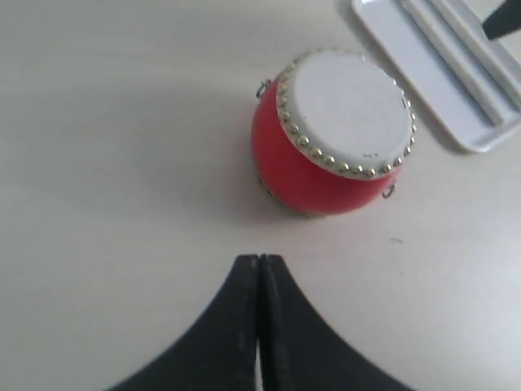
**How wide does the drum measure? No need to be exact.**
about 5 inches

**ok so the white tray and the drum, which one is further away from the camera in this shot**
the white tray

